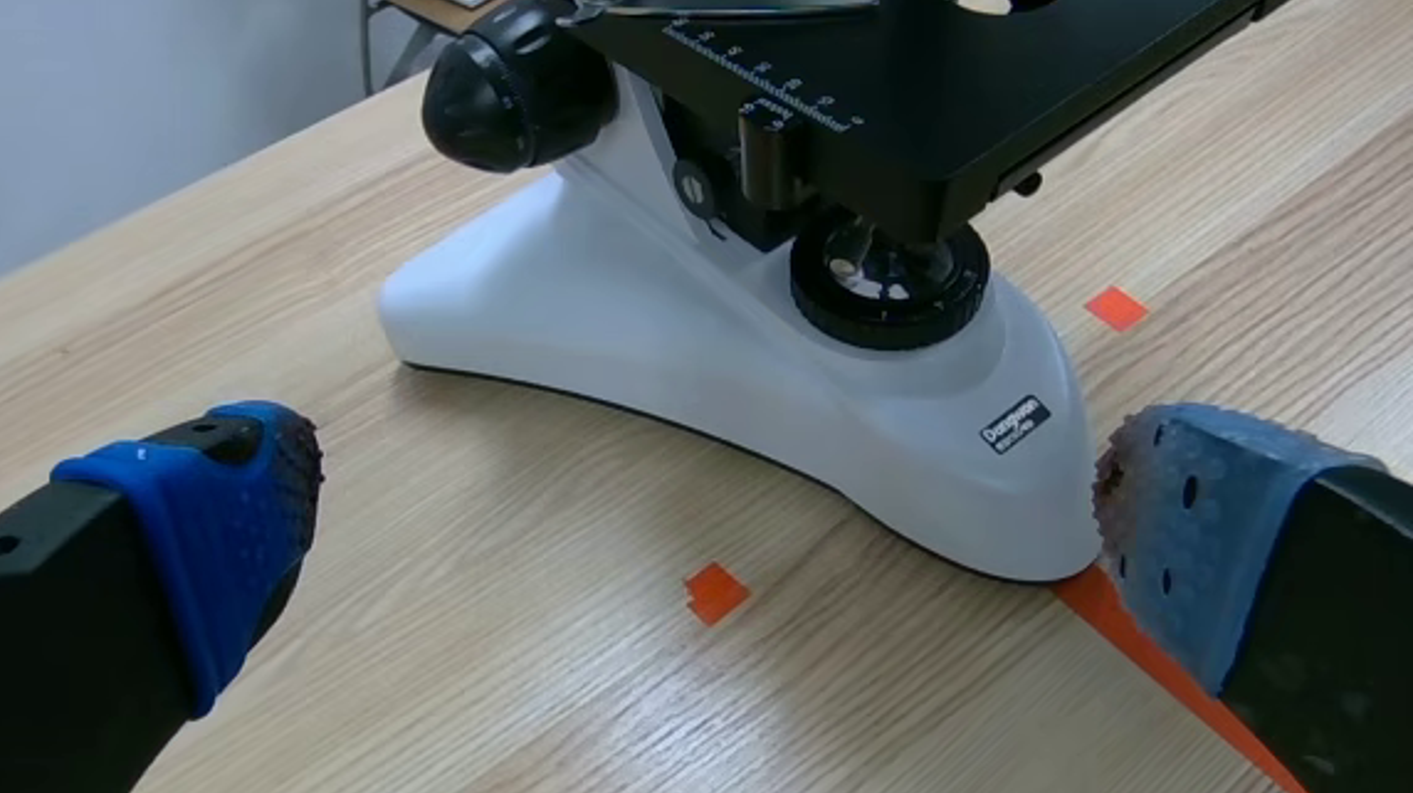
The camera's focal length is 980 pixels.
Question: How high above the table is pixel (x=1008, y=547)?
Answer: Relative to the table, the height of pixel (x=1008, y=547) is 1.1 in.

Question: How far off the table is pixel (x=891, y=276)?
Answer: Pixel (x=891, y=276) is 3.4 in above the table.

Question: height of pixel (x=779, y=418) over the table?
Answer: Relative to the table, the height of pixel (x=779, y=418) is 1.6 in.

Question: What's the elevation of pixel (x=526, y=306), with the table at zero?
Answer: Relative to the table, the height of pixel (x=526, y=306) is 1.8 in.

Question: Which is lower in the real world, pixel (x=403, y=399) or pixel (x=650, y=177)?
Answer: Of pixel (x=403, y=399) and pixel (x=650, y=177), pixel (x=403, y=399) is lower.

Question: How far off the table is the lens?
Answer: The lens's height over the table is 12.2 in.

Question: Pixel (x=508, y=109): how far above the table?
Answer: Relative to the table, the height of pixel (x=508, y=109) is 5.1 in.

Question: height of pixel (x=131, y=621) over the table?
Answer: Measured up from the table, pixel (x=131, y=621) is at 9.4 in.

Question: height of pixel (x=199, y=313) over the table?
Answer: Pixel (x=199, y=313) is 0.0 in above the table.

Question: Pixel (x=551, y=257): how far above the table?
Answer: Measured up from the table, pixel (x=551, y=257) is at 2.2 in.

